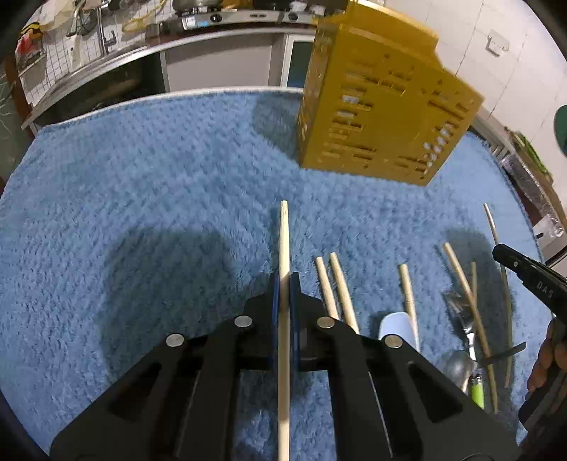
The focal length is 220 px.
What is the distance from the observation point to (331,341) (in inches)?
2.61

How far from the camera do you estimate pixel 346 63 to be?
11.0 centimetres

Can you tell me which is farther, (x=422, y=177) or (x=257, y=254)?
(x=422, y=177)

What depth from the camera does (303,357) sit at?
0.06m

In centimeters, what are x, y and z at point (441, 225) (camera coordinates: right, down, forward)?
(16.6, -0.1, 18.6)

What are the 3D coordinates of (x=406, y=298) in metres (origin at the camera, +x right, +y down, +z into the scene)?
(0.093, 0.054, 0.140)

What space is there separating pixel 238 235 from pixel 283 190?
55 mm

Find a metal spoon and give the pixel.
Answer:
(459, 365)

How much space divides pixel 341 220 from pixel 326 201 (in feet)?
0.07

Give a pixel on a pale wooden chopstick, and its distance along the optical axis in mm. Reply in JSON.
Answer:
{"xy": [284, 241], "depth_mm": 141}

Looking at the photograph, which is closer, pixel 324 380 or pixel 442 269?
pixel 324 380

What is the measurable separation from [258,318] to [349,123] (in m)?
0.15

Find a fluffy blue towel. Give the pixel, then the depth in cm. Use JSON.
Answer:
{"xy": [141, 177], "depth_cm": 16.8}

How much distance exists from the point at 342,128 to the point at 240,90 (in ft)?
0.60

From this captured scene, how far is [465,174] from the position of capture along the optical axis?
0.836 ft

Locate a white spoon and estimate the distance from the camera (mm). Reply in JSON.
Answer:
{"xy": [396, 326], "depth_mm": 121}

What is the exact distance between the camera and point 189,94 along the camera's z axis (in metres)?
0.25

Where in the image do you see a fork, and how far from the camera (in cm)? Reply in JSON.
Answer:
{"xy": [460, 312], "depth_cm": 13.8}

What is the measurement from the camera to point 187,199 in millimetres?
163

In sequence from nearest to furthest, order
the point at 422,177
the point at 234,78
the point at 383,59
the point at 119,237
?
the point at 383,59
the point at 119,237
the point at 422,177
the point at 234,78

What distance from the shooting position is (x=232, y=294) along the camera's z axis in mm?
131

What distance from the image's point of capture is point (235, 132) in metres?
0.21
